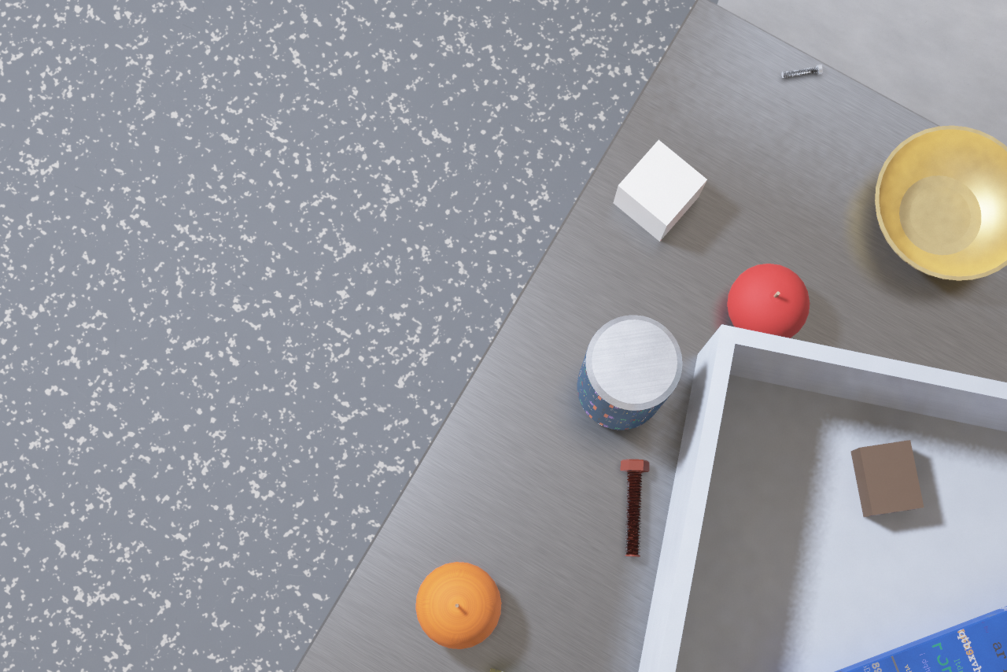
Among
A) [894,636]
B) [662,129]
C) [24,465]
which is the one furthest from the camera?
[24,465]

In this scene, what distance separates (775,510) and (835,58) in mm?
579

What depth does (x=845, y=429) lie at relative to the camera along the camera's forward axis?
1.06 metres

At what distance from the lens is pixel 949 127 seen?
1.06m

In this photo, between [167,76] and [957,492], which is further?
[167,76]

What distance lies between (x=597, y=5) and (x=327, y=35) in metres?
0.36

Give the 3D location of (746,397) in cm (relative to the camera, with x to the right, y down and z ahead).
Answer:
(18.5, 4.7, 106.4)

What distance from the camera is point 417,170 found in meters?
1.81

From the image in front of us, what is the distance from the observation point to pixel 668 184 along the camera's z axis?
104.9 centimetres

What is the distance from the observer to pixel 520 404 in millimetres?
1066

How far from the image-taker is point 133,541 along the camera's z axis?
5.643 ft

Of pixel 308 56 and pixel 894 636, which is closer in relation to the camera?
pixel 894 636

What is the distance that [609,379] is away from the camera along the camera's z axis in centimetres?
94.6

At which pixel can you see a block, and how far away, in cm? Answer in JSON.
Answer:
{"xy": [887, 478], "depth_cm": 102.5}

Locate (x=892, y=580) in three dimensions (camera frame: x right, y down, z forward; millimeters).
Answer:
(289, 182, 1039)

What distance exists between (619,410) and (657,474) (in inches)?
4.70

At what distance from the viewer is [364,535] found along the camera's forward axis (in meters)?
1.72

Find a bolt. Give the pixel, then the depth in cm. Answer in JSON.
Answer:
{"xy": [633, 502], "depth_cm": 104.0}

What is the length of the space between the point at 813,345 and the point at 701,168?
0.21 meters
